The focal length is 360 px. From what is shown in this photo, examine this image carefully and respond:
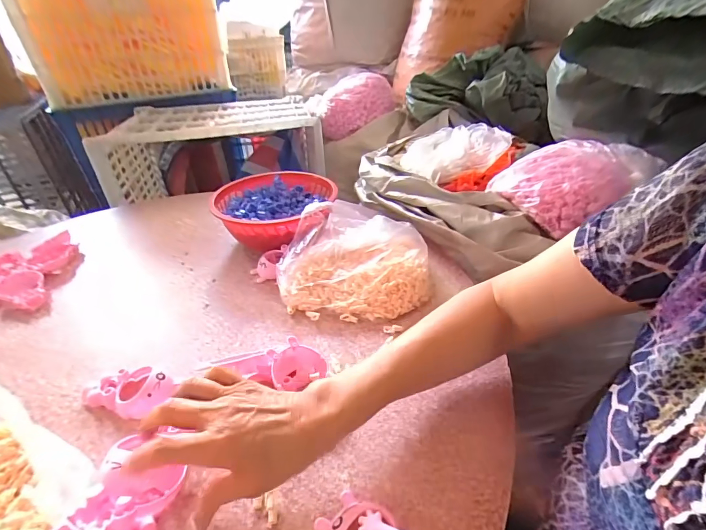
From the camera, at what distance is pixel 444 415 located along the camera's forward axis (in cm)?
37.6

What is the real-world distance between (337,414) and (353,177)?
40.85 inches

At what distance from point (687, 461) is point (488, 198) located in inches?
19.94

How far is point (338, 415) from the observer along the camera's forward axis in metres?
0.294

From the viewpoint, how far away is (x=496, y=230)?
57.9 centimetres

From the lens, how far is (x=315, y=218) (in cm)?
59.2

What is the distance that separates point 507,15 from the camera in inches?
50.64

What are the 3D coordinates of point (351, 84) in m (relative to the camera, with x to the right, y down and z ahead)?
(-0.005, -0.629, 1.258)

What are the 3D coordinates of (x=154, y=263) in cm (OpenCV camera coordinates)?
(-34.9, -0.2, 63.5)

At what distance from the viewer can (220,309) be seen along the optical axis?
0.529m

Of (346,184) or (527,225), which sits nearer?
(527,225)

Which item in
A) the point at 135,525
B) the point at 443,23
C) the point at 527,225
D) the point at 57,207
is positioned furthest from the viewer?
the point at 57,207

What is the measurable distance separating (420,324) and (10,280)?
2.141 feet

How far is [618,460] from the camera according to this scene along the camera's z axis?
235mm

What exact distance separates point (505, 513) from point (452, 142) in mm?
835

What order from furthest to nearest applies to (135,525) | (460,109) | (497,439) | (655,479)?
(460,109) → (497,439) → (135,525) → (655,479)

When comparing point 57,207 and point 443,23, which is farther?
point 57,207

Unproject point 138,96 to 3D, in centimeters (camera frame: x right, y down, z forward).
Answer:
(-85.0, -66.7, 143.2)

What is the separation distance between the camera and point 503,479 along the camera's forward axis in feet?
1.047

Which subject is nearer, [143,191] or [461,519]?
[461,519]

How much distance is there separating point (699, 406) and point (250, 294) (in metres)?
0.502

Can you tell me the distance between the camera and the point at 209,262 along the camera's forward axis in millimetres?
639

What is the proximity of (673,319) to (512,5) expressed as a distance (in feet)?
4.659
